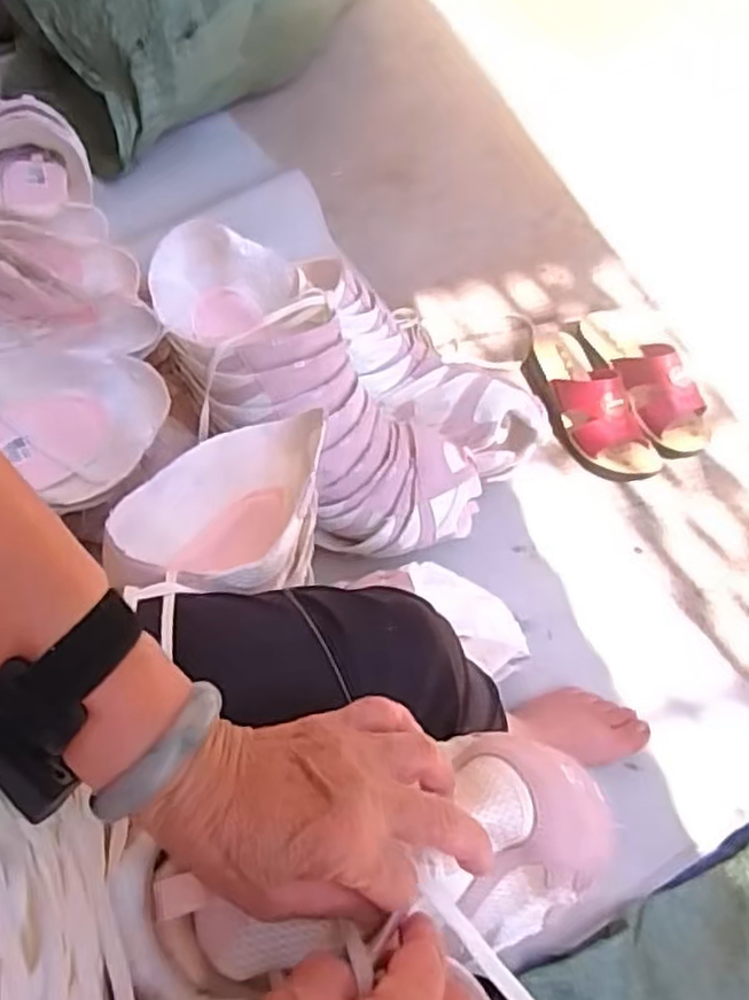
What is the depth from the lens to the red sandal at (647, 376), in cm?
98.2
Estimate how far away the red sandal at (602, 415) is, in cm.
95.2
